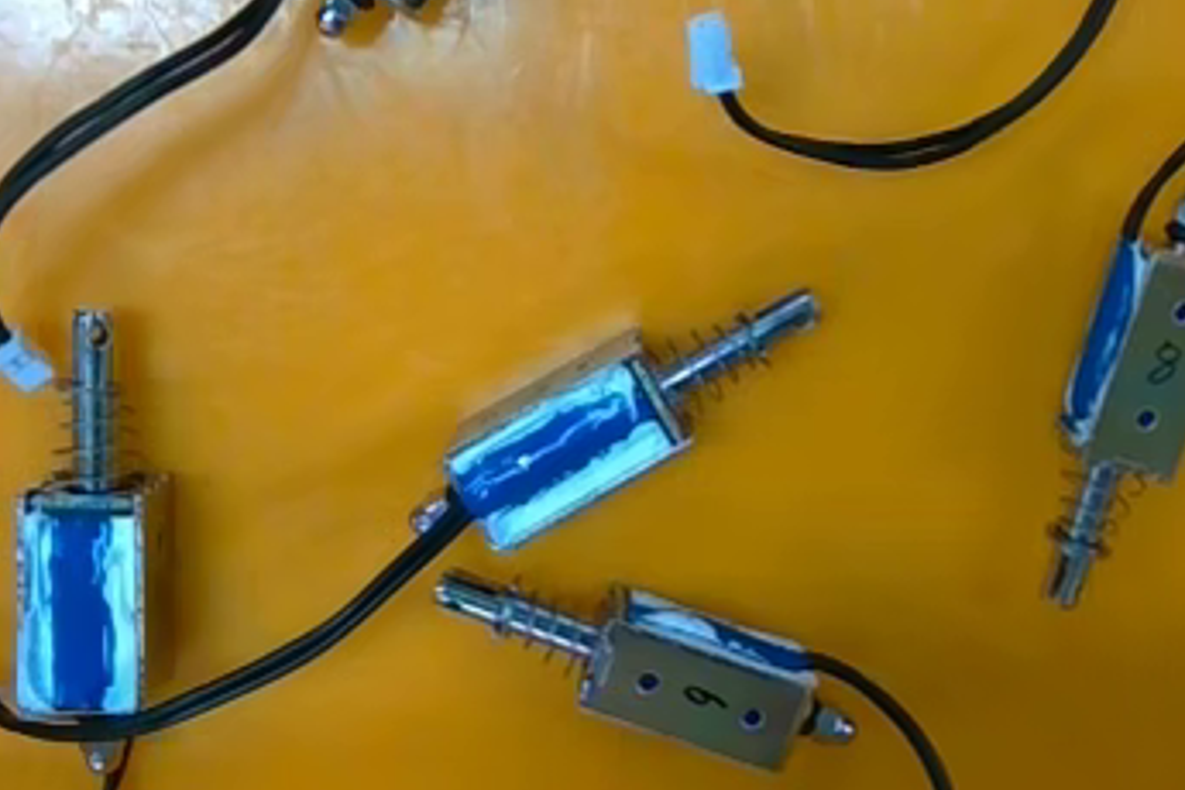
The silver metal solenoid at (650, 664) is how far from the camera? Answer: 18.0cm.
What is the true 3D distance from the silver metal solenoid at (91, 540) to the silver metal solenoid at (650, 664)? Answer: Roughly 7.3cm.
